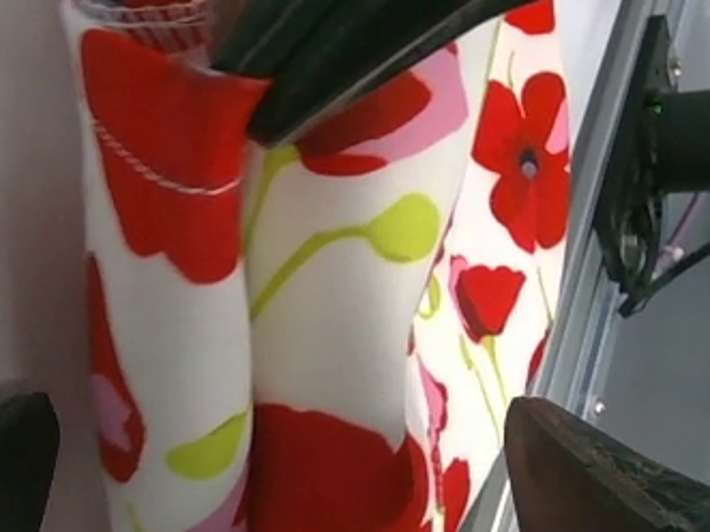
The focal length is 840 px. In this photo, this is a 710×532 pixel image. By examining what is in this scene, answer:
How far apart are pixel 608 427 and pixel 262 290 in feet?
1.320

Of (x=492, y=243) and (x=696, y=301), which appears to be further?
(x=696, y=301)

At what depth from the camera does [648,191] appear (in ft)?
1.702

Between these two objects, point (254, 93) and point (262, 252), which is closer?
point (254, 93)

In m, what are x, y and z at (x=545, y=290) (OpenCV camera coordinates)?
(0.062, 0.008, 0.278)

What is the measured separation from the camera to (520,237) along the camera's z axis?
26.0 centimetres

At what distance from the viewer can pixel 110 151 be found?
98 mm

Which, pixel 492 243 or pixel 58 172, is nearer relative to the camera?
pixel 58 172

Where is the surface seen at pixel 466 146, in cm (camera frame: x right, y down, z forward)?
(1.6, -1.8, 12.8)

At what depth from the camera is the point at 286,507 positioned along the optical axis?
0.138 meters

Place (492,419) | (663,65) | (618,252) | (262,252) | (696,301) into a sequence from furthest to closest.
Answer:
1. (696,301)
2. (663,65)
3. (618,252)
4. (492,419)
5. (262,252)

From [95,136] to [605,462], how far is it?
0.076 m

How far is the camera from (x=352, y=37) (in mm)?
79

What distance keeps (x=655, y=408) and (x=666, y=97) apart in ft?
0.714

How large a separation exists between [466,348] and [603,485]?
0.405 ft

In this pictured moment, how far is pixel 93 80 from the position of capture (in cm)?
9.7

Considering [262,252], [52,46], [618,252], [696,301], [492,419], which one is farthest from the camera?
[696,301]

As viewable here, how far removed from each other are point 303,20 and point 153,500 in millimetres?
77

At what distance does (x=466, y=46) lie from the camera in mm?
120

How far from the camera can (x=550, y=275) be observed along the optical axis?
0.281 meters

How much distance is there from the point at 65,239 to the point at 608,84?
0.394m

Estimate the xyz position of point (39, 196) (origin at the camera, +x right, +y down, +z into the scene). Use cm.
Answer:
(-5.7, -1.2, 14.9)

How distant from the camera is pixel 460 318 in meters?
0.225
